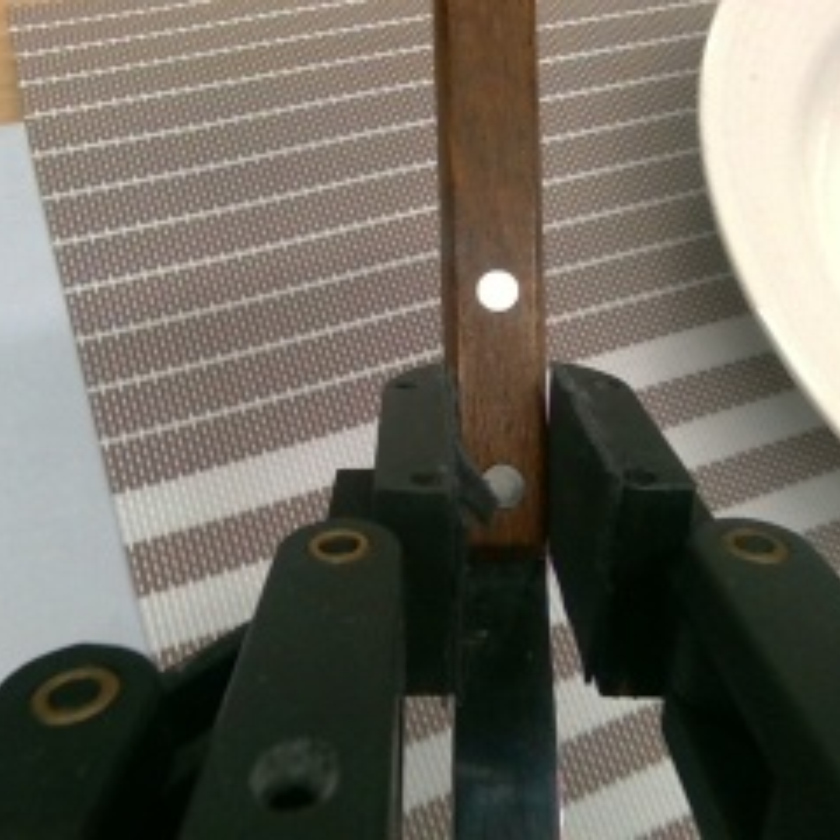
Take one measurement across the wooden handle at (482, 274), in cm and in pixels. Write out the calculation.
True span ~ 1.2 cm
Edge pixels: (444, 275), (539, 273)
Span in pixels = sqrt((539 - 444)**2 + (275 - 273)**2) = 95 px
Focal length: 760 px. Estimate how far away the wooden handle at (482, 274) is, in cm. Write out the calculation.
Depth = focal length * true span / span in pixels = 760 * 1.2 / 95 = 9.6 cm
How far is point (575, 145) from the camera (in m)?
0.210
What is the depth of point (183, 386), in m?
0.173
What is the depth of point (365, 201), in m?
0.195
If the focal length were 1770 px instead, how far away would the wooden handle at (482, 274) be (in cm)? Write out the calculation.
Depth = focal length * true span / span in pixels = 1770 * 1.2 / 95 = 22.4 cm
